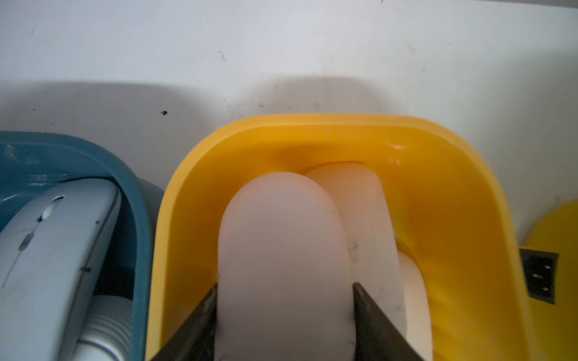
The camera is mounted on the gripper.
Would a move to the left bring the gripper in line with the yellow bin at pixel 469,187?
No.
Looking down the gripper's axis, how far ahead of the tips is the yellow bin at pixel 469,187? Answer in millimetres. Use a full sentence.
The forward offset of the yellow bin at pixel 469,187 from the gripper's fingertips along the tool axis is 33mm.
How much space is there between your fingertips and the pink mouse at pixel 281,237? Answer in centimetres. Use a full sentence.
The pink mouse at pixel 281,237 lies roughly 3.3cm from the fingertips.
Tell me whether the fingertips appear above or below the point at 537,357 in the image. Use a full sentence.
In the image, the fingertips are above the point at 537,357.
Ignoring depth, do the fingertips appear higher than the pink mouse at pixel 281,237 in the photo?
No.
